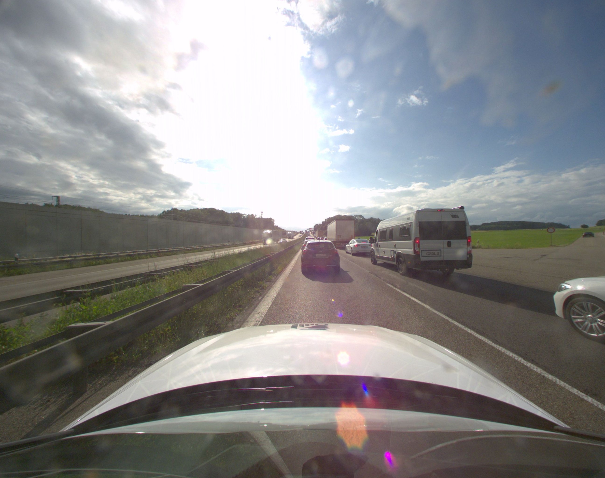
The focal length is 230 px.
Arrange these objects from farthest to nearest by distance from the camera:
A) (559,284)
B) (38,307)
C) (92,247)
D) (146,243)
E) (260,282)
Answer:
(146,243), (92,247), (260,282), (559,284), (38,307)

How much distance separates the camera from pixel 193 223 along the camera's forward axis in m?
48.9

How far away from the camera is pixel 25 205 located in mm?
19940

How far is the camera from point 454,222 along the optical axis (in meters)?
7.99

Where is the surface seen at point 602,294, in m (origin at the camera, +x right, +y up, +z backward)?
(4.09, -0.78, -3.12)

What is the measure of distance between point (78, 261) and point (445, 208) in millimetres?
25841

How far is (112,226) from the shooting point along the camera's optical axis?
28.7 meters

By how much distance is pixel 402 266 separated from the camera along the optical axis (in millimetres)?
9034

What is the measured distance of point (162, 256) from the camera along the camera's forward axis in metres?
28.3

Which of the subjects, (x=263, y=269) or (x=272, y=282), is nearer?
(x=272, y=282)

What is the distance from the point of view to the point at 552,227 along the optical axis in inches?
1165

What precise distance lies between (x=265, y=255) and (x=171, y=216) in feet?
255

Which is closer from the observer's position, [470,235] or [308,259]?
[470,235]

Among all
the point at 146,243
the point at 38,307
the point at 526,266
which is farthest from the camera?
the point at 146,243

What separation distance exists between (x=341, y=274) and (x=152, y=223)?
37.2 m

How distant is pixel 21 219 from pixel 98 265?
7.74 m

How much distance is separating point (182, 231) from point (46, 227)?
902 inches

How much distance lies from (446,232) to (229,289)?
334 inches

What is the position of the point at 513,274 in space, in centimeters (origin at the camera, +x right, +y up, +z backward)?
(788, -140, -864)

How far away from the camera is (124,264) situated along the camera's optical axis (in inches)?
772

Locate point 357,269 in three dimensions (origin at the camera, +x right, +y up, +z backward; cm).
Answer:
(246, -153, -1087)

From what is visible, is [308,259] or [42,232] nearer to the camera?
[308,259]

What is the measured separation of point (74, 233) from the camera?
24031 millimetres
